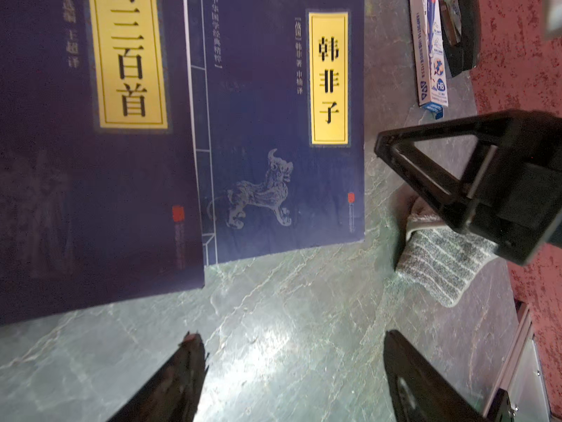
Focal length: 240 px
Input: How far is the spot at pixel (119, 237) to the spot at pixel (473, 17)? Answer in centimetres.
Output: 47.4 cm
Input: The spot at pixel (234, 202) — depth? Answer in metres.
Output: 0.159 m
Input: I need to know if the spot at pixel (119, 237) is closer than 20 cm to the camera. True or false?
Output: True
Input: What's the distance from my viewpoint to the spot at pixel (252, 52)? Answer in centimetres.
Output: 17.1 cm
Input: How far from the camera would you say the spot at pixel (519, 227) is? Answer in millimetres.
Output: 118 mm
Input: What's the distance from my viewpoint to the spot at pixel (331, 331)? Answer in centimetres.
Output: 20.5 cm
